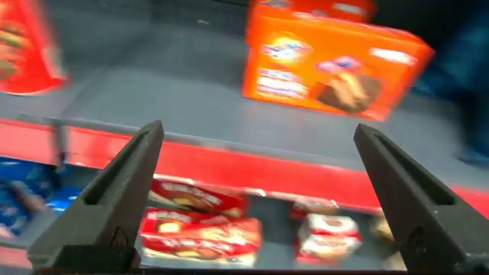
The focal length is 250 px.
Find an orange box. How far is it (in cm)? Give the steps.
Position in the image: (335, 66)
Endpoints: (329, 110), (345, 21)
Size in the image = √((345 − 329)² + (110 − 21)²) = 90 px
Real size ≈ 10.7 cm
Depth = focal length × real size ÷ size in the image = 250 × 10.7 ÷ 90 = 29.7 cm
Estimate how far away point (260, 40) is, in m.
0.28
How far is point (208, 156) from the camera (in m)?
0.26
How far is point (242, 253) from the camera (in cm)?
51.2
